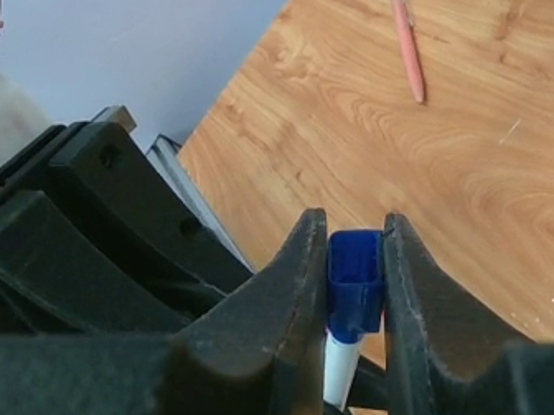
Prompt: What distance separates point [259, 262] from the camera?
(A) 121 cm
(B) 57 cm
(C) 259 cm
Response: B

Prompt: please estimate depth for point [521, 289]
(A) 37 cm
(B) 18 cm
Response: A

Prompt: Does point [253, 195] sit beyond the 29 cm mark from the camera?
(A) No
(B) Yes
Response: B

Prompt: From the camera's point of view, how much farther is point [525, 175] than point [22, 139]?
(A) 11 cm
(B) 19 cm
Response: B

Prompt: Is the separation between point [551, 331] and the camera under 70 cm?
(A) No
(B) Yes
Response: B

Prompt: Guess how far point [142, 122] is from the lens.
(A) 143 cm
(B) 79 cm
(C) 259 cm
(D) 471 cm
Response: B

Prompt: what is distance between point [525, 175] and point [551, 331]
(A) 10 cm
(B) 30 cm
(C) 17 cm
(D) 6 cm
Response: A

